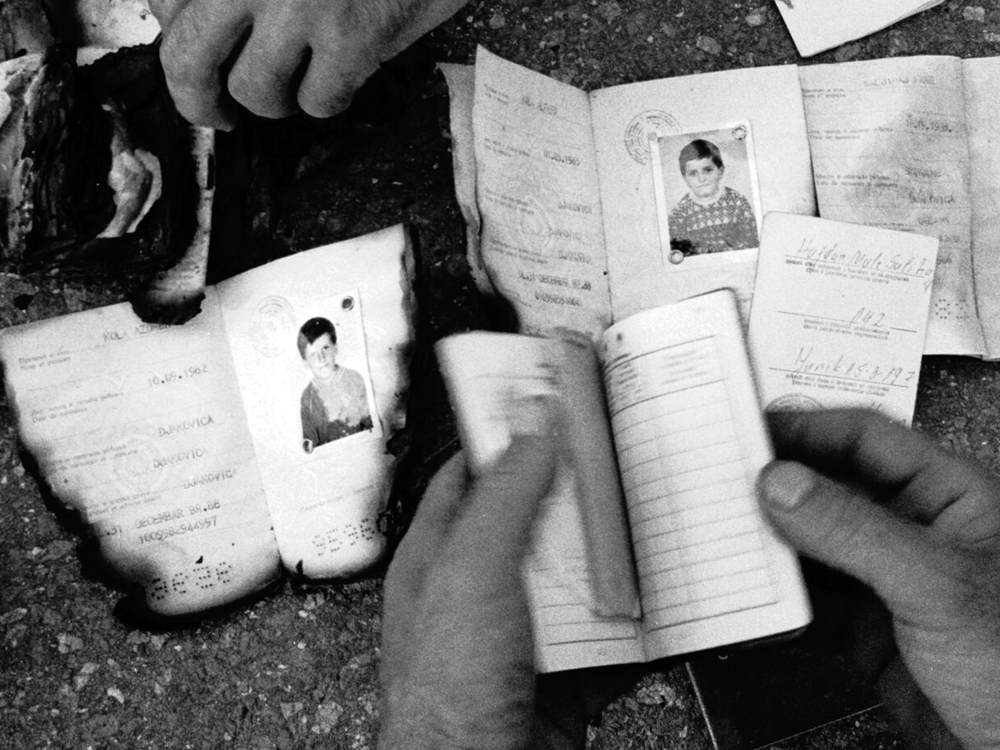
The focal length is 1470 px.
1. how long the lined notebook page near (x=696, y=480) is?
11.4 cm
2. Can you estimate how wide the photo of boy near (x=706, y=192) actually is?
3.7 cm
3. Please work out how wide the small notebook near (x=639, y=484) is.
11.2 cm
